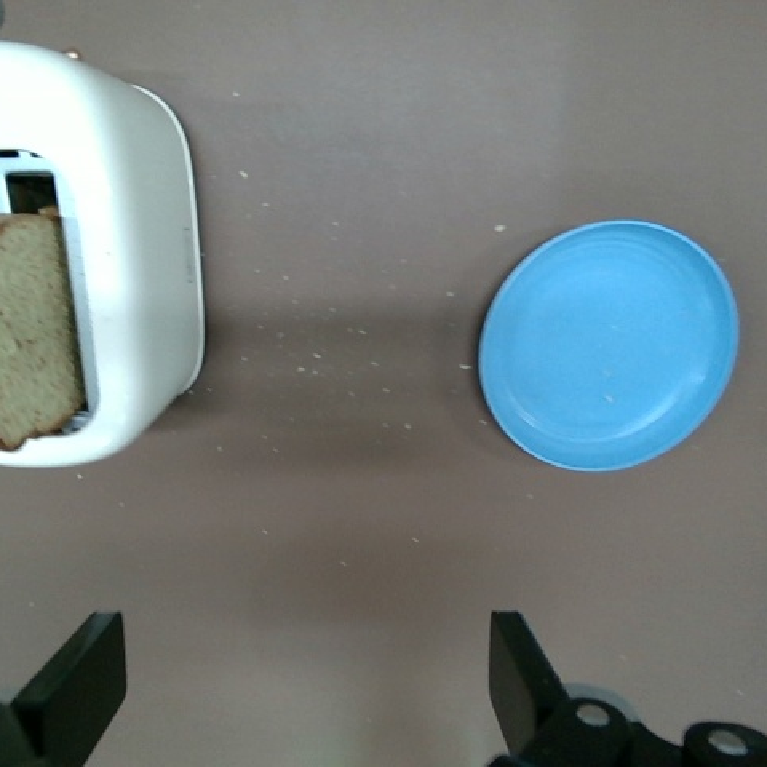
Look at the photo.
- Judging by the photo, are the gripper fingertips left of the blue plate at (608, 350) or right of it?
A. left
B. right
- A.
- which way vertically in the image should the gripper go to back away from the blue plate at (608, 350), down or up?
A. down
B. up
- A.
